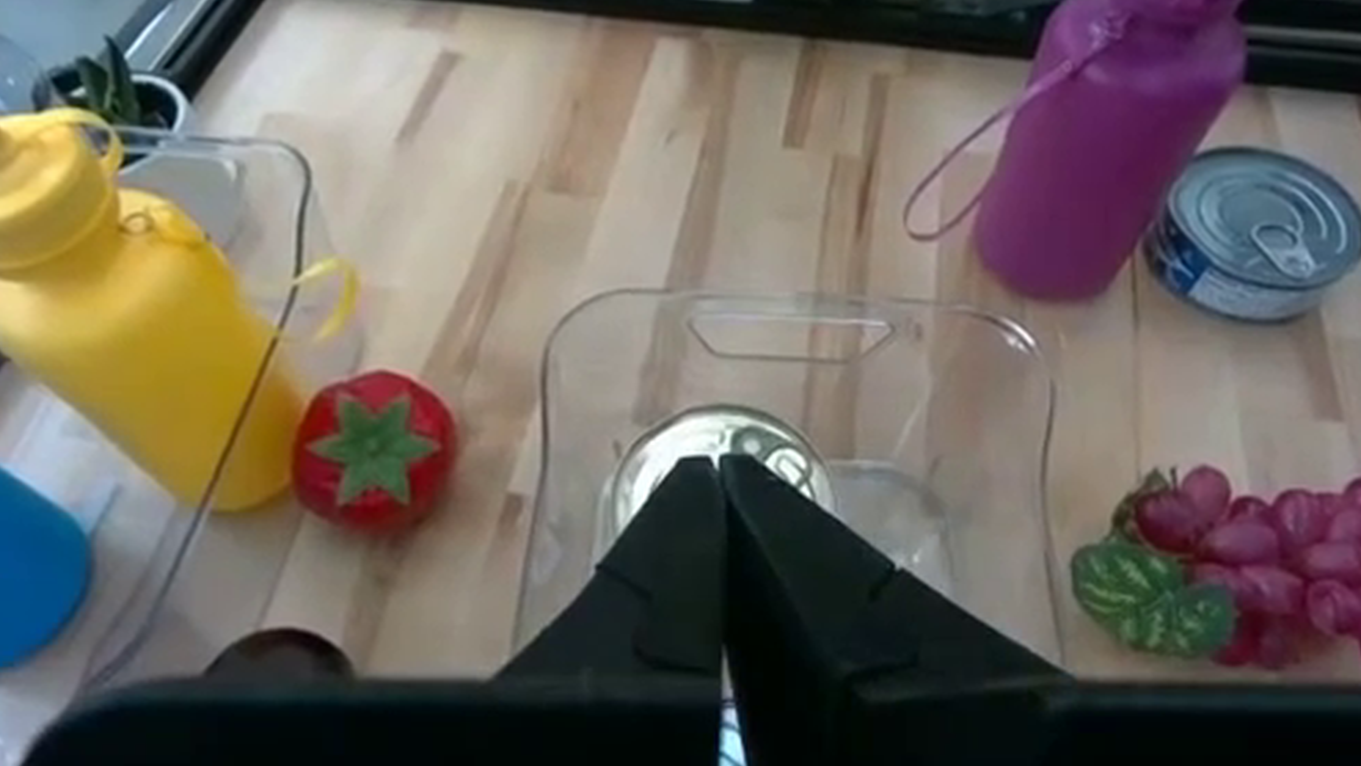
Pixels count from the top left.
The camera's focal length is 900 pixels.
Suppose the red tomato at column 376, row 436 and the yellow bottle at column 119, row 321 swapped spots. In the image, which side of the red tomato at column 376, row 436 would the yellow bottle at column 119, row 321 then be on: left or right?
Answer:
Right.
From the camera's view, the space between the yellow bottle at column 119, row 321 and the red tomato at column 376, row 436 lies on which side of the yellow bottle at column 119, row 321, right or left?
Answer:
Right.
